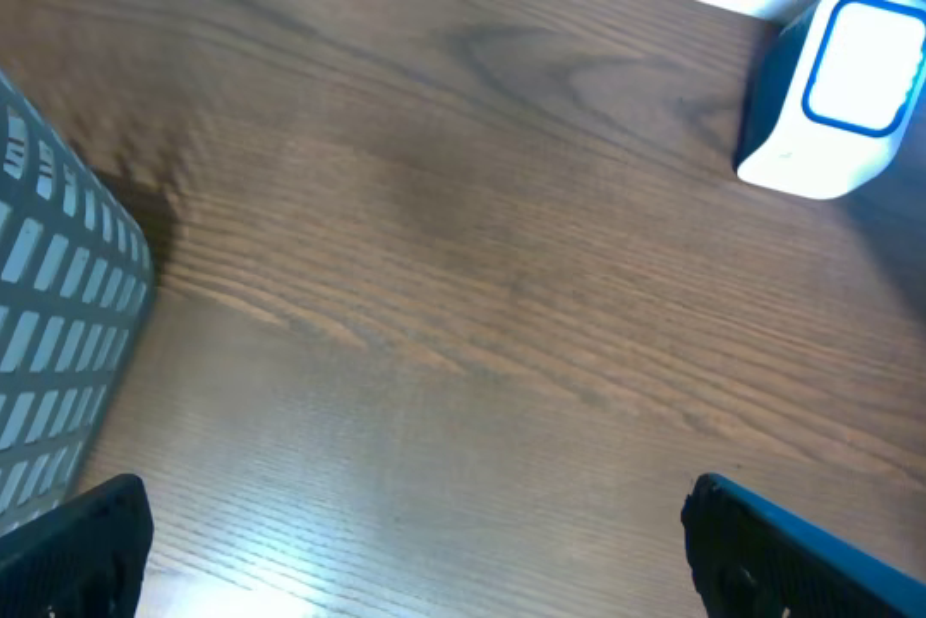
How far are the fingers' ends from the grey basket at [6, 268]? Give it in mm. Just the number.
193
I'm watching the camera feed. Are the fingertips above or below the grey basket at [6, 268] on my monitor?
below
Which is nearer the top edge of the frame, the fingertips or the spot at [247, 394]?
the spot at [247, 394]
